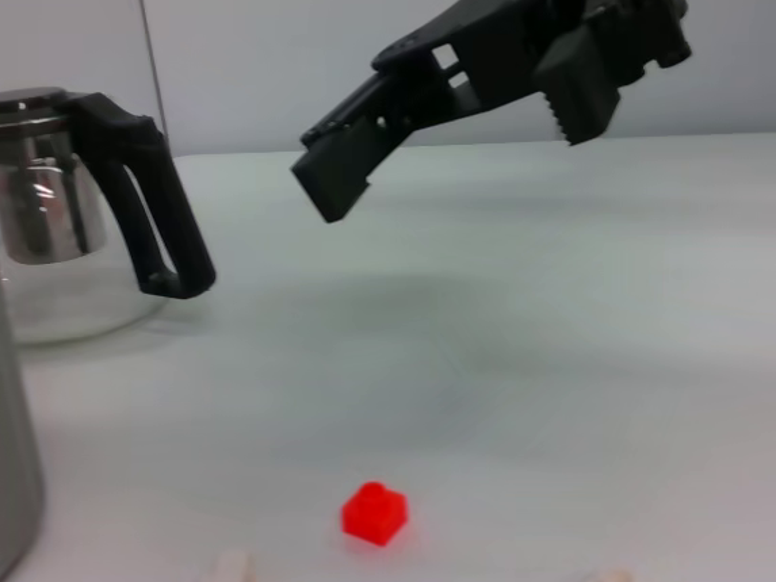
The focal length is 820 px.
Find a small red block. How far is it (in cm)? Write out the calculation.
Position in the image: (374, 513)
Edges: (347, 501), (403, 528)
Size in the image = √((403 - 347)² + (528 - 501)²) = 62 px
Physical size ≈ 2.0 cm
Depth = focal length × physical size / size in the image = 820 × 2.0 / 62 = 26.5 cm
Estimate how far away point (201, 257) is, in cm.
41.1
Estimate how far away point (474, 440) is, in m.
0.310
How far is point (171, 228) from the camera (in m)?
0.402
